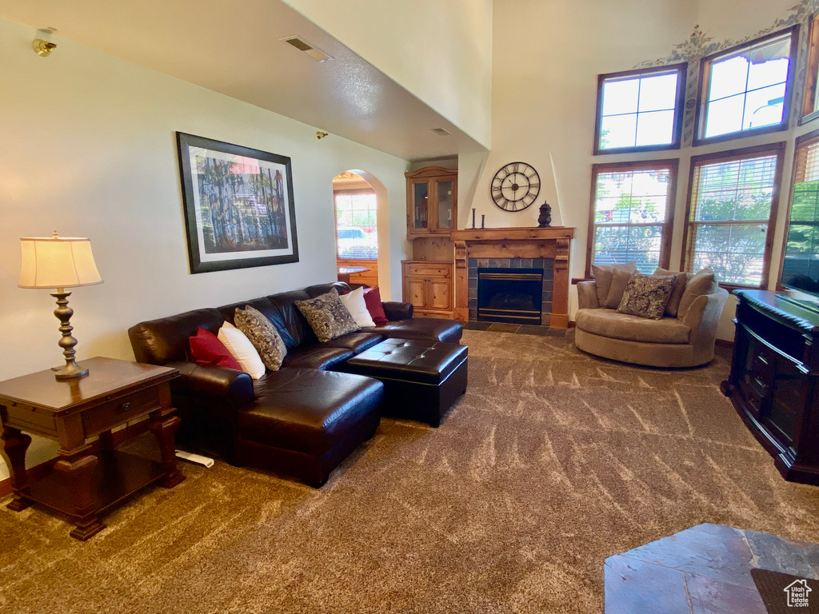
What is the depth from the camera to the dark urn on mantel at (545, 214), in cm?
566.0
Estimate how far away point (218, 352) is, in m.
2.619
